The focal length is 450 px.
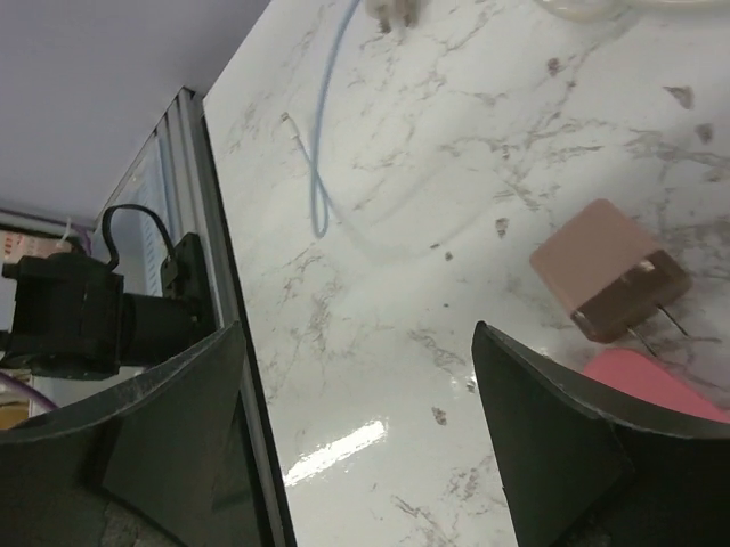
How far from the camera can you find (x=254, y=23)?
495 mm

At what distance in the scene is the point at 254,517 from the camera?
321mm

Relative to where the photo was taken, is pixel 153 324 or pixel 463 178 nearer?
pixel 463 178

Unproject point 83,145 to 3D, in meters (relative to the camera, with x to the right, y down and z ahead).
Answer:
(-0.359, -0.166, 0.568)

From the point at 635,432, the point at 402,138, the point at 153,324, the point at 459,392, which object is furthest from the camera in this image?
the point at 153,324

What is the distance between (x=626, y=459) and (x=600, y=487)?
0.01m

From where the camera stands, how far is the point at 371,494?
258mm

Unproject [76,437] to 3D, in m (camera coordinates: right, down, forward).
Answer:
(-0.041, 0.023, 0.064)

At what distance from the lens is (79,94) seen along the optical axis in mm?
510

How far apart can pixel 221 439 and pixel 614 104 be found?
0.21m

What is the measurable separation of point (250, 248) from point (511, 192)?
233 mm

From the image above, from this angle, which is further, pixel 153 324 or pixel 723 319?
pixel 153 324

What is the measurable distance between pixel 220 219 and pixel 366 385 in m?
0.25

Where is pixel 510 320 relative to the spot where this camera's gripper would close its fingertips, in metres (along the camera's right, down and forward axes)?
(0.074, 0.002, 0.070)

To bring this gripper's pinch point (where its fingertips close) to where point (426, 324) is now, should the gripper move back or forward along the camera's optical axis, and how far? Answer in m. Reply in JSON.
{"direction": "forward", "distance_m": 0.103}

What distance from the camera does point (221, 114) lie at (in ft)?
1.52

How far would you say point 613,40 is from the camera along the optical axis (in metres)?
0.21

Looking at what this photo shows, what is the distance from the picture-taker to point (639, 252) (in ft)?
0.53

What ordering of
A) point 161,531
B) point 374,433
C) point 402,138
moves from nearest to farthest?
point 161,531 → point 374,433 → point 402,138

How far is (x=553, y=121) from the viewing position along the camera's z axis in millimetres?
221

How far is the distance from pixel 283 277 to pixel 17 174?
0.47 metres

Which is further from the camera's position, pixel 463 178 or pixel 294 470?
pixel 294 470

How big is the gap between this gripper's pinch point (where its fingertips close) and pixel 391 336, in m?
0.12

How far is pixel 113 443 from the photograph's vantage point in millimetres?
72

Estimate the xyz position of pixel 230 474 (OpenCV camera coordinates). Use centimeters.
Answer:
(-10.3, 15.7, 34.7)

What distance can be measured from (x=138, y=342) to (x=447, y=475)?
26.1 cm

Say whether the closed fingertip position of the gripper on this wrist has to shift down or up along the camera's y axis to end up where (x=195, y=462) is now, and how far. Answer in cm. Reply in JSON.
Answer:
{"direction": "down", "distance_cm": 2.4}
